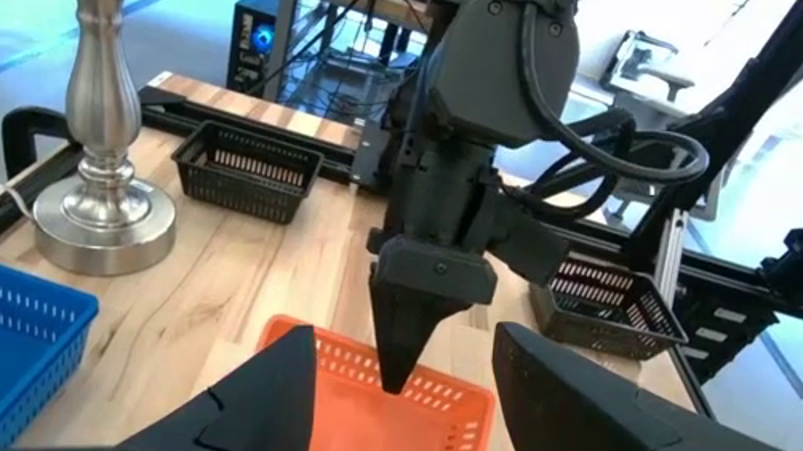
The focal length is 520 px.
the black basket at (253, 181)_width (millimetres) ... 167
